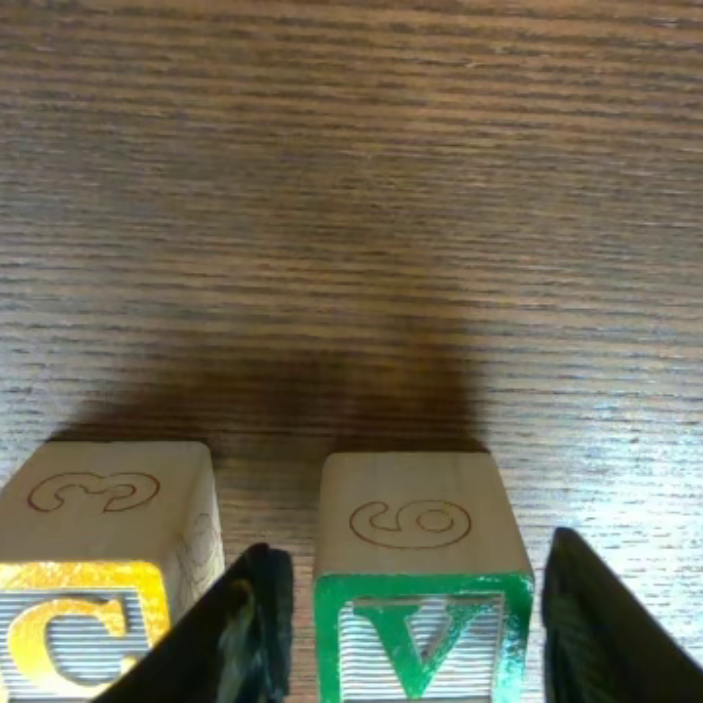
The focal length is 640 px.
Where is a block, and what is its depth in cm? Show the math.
Position in the image: (422, 592)
Edge pixels: (315, 578), (532, 578)
Apparent size = 532 - 315 = 217 px
Real size ~ 2.9 cm
Distance from the camera = focal length * real size / apparent size = 640 * 2.9 / 217 = 8.6 cm
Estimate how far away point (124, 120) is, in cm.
8.9
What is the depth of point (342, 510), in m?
0.10
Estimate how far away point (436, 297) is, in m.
0.10
